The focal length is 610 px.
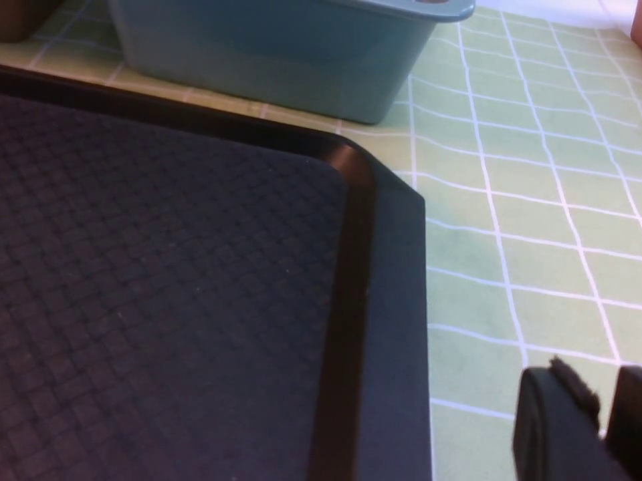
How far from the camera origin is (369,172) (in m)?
0.32

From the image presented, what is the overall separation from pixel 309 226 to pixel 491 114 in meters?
0.20

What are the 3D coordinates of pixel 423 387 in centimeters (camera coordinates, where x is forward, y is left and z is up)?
(21.6, -3.7, -5.3)

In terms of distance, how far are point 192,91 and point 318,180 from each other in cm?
11.2

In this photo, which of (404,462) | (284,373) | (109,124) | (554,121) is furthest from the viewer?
(554,121)

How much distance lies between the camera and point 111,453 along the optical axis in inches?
8.27

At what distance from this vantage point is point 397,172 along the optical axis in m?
0.36

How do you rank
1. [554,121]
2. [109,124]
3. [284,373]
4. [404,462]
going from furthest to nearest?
[554,121] > [109,124] > [284,373] > [404,462]

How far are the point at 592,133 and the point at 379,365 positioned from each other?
11.92 inches

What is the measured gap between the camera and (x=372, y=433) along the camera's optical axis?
7.88 inches

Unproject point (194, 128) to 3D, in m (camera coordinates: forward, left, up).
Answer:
(0.344, 0.070, 0.062)

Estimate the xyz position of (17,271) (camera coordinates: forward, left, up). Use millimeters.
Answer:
(262, 125, -13)

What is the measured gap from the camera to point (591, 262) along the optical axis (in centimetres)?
32.7

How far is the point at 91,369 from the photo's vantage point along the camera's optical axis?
232 millimetres

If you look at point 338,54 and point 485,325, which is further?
point 338,54

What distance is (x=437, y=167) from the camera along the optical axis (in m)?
0.37

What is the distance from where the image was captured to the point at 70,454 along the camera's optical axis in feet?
0.69

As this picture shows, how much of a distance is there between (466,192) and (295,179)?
106 mm

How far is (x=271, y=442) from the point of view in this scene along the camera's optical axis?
219 mm

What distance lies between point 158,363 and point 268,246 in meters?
0.08

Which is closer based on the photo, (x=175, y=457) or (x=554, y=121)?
(x=175, y=457)

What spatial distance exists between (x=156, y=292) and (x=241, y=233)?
5.1 cm

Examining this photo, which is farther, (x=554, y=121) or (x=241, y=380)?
(x=554, y=121)
